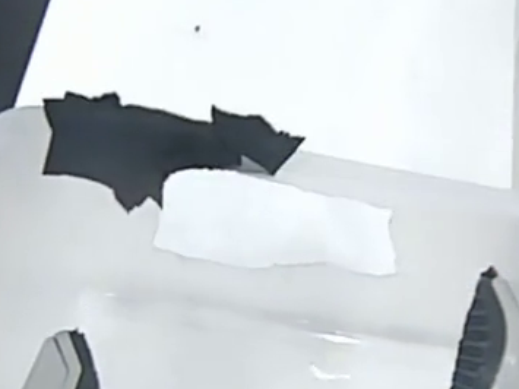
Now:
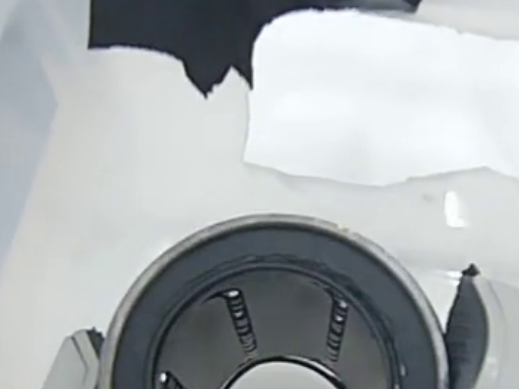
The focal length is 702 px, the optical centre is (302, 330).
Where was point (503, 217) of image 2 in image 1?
[337, 291]
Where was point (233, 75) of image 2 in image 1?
[149, 201]
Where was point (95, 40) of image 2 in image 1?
[49, 170]
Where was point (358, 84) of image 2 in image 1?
[236, 210]
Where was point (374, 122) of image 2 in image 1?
[247, 231]
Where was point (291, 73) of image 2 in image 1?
[189, 202]
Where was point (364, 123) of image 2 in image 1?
[240, 231]
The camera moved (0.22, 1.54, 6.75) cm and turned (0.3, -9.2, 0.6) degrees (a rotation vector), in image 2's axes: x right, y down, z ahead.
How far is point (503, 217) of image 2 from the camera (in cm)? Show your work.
Same point in image 1: (337, 291)
Lens distortion: small
With the camera's turn undone = (337, 291) rotated by (-0.3, 9.2, -0.6) degrees = (451, 293)
Disparity in y = 293 - 217 = 76 px
Pixels from centre = 293 - 330 = -37 px
Depth = (focal length × move down - pixels from centre × move ahead) / disparity = (702 × 1.54 - (-37) × 6.75) / 76 = (1081.08 - (-249.75)) / 76 = 1330.83 / 76 = 17.5 cm
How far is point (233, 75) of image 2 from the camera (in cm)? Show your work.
Same point in image 1: (149, 201)
Lens distortion: small
With the camera's turn undone = (149, 201) rotated by (-0.3, 9.2, -0.6) degrees = (263, 209)
Disparity in y = 209 - 75 = 134 px
Pixels from centre = 209 - 330 = -121 px
Depth = (focal length × move down - pixels from centre × move ahead) / disparity = (702 × 1.54 - (-121) × 6.75) / 134 = (1081.08 - (-816.75)) / 134 = 1897.83 / 134 = 14.2 cm
